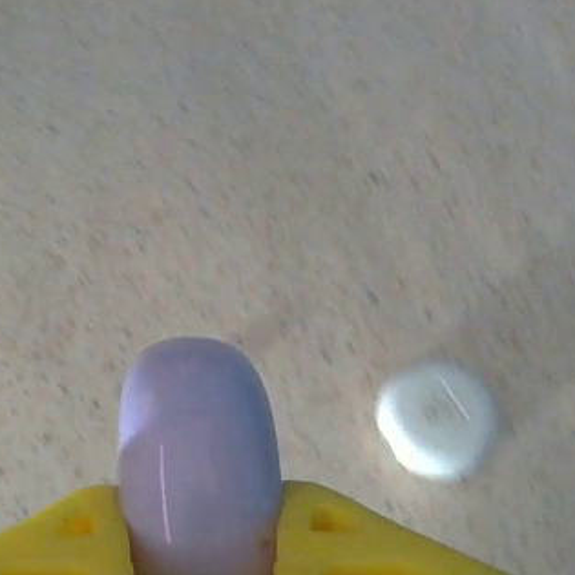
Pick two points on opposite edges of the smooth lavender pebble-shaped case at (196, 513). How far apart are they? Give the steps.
Actual span ~ 1.8 cm
Opposite edges: (126, 522), (281, 504)
Apparent span = sqrt((281 - 126)**2 + (522 - 504)**2) = 156 px
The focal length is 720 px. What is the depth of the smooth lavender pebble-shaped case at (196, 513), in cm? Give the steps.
Depth = focal length * actual span / apparent span = 720 * 1.8 / 156 = 8.3 cm
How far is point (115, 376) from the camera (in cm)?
33.3
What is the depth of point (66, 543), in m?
0.075
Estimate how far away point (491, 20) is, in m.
0.433
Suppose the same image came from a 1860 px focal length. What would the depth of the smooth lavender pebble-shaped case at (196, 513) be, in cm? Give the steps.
Depth = focal length * actual span / apparent span = 1860 * 1.8 / 156 = 21.5 cm
